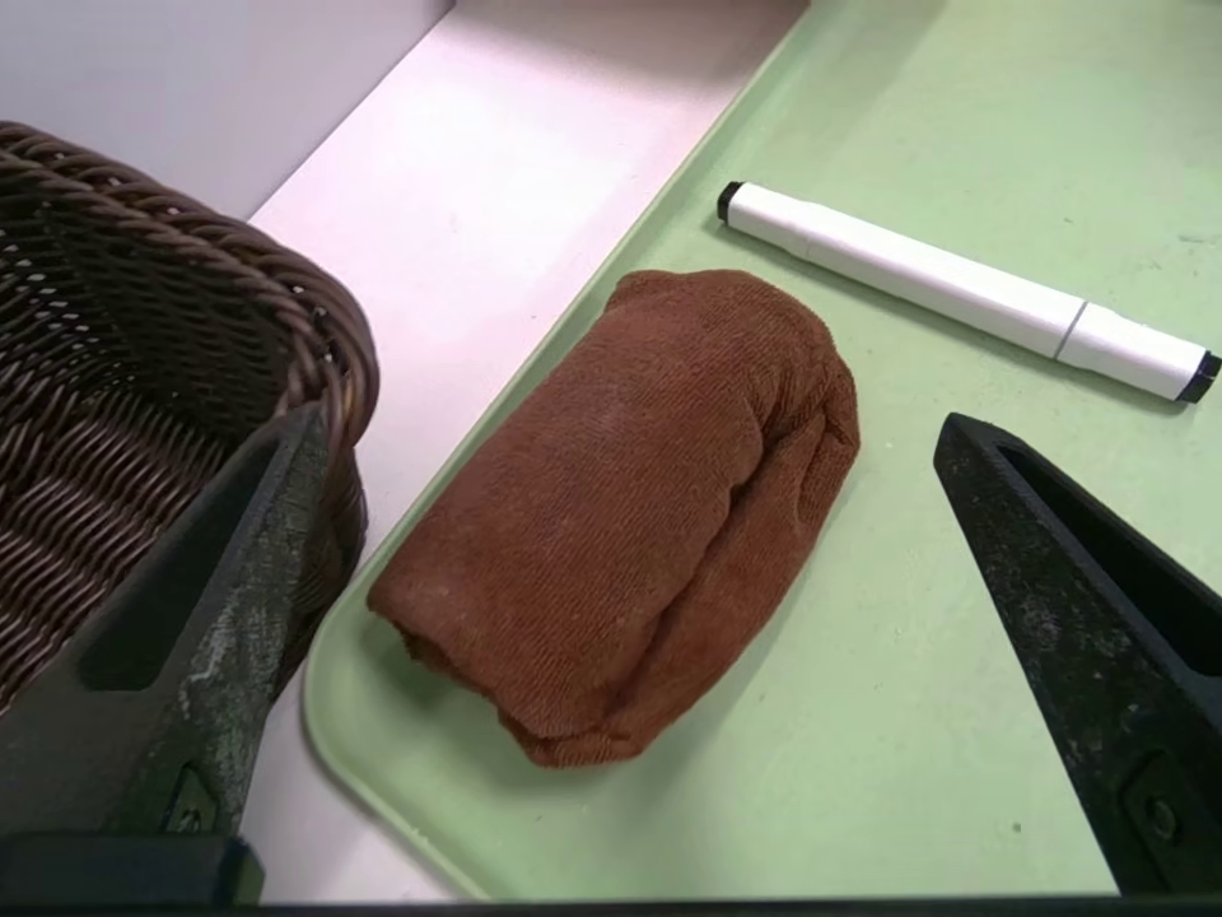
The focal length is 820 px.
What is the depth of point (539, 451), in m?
0.19
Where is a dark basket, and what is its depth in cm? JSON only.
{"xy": [43, 333], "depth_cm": 28.0}
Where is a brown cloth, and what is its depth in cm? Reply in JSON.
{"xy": [587, 577], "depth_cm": 18.0}
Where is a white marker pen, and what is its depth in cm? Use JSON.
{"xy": [994, 301], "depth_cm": 23.5}
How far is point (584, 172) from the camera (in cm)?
32.0
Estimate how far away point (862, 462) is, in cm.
23.8
